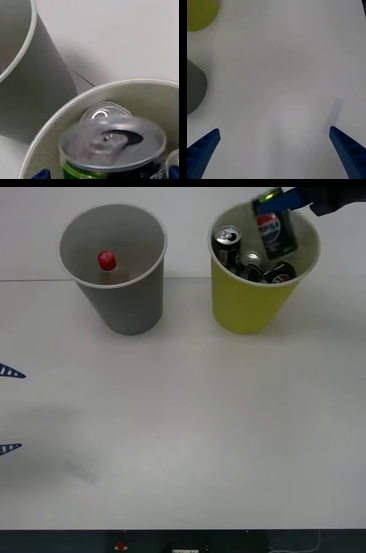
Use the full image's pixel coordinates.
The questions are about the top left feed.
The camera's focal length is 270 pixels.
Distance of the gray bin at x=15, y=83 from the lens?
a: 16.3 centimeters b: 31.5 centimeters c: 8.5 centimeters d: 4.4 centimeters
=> b
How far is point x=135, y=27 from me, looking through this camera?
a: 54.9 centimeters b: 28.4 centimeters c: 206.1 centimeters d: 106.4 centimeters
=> a
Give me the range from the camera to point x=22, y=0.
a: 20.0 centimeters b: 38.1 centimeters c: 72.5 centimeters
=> b
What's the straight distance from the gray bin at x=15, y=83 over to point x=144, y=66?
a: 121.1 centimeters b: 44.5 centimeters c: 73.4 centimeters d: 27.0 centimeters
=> d
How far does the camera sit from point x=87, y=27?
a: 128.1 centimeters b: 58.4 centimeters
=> b
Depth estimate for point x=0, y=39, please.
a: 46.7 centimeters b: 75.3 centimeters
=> a
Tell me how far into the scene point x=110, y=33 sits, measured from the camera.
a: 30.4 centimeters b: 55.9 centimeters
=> b
